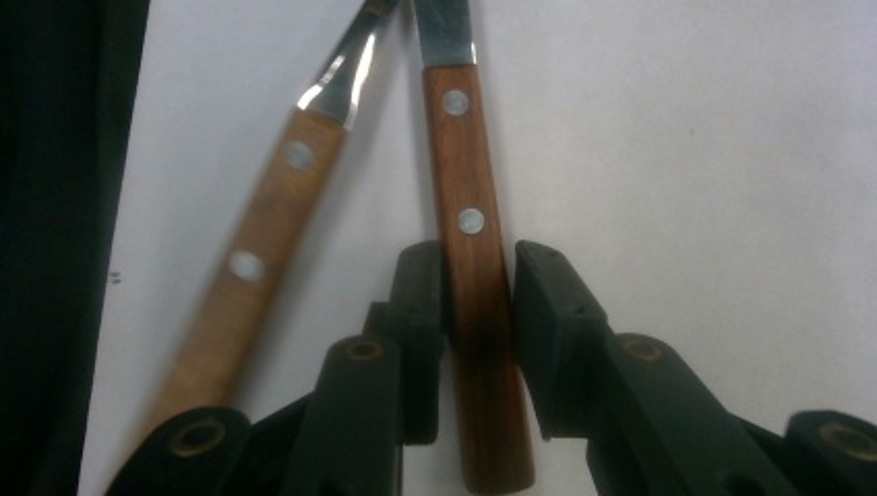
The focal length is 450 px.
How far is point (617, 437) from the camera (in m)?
0.06
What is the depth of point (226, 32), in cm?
11.5
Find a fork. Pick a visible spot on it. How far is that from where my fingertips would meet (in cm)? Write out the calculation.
Where the fingertips would meet: at (473, 274), depth: about 11.2 cm
Fork: at (269, 238), depth: about 10.8 cm
Forward = object depth - fingertip depth = 10.8 - 11.2 = -0.4 cm
Right of the fingertips: about -4.9 cm
Down from the fingertips: about -0.9 cm
Total distance = sqrt(forward^2 + right^2 + down^2) = sqrt((-0.4)^2 + (-4.9)^2 + (-0.9)^2) = 5.0 cm
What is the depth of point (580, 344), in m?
0.07
